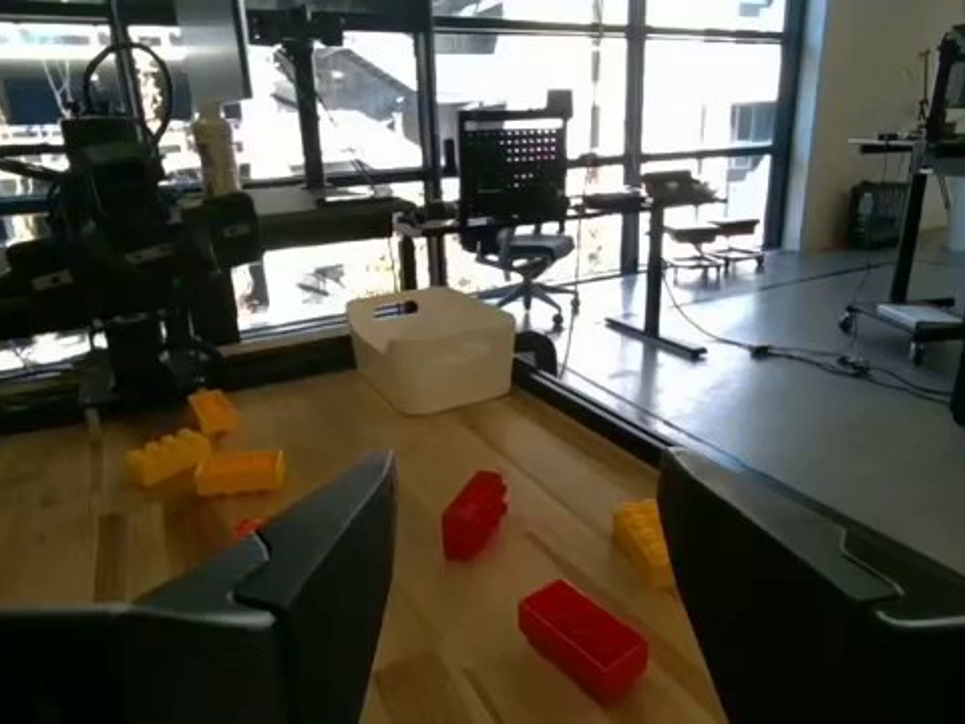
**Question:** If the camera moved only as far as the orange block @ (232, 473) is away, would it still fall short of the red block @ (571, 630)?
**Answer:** No.

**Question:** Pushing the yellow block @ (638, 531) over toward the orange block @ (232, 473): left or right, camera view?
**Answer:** Left.

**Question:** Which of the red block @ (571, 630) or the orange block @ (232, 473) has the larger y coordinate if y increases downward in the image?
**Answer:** The red block.

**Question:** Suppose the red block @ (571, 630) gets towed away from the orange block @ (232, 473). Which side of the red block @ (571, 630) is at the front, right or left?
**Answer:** Right.

